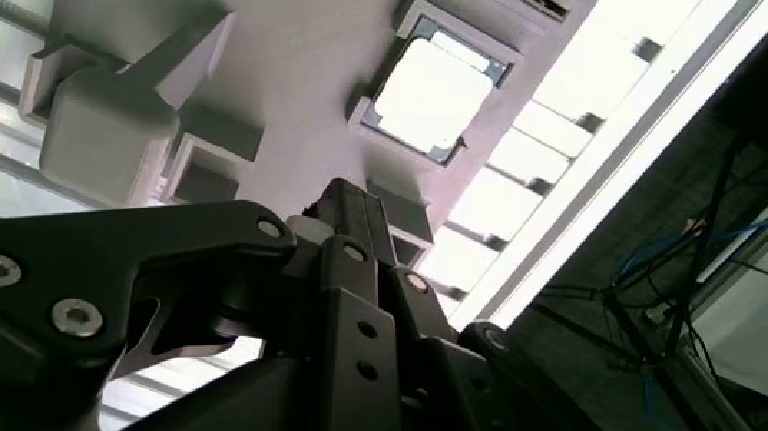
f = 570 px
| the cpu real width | 4.3 centimetres. |
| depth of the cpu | 25.7 centimetres. |
